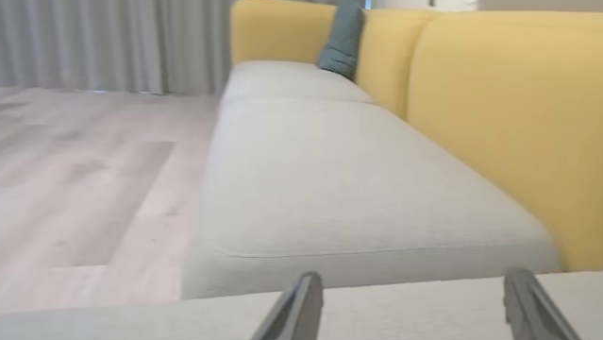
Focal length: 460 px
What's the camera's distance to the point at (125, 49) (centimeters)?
365.8cm
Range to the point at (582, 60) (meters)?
0.710m
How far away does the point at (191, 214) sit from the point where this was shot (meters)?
1.587m
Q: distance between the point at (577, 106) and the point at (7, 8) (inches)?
148.6in
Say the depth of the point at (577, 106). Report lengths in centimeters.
70.3cm
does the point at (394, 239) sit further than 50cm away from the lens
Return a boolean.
true
